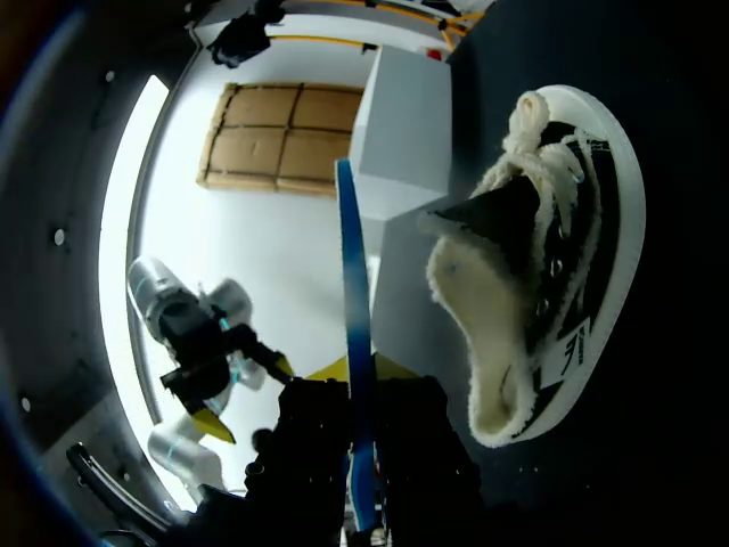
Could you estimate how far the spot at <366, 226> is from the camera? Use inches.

60.7 in

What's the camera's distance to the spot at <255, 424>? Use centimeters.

143.3 cm

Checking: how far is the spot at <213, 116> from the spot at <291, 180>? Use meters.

0.814 m

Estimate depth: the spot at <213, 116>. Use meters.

1.176 m

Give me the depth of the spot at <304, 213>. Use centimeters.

148.9 cm

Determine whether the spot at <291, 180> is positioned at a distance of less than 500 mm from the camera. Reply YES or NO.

NO

